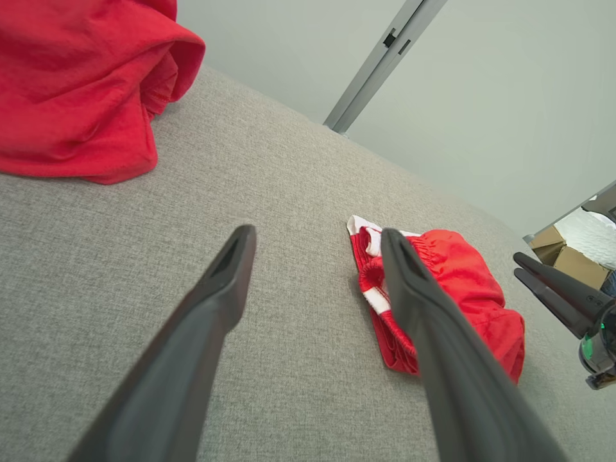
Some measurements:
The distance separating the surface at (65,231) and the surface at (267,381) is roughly 13.6 cm.
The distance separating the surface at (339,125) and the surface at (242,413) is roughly 70.0 cm.
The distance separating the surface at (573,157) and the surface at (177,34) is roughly 103.9 cm.
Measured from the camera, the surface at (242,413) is 16.1 cm away.
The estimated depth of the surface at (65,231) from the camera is 16.0 cm.
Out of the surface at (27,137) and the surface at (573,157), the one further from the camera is the surface at (573,157).
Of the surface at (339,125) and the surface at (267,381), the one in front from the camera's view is the surface at (267,381).
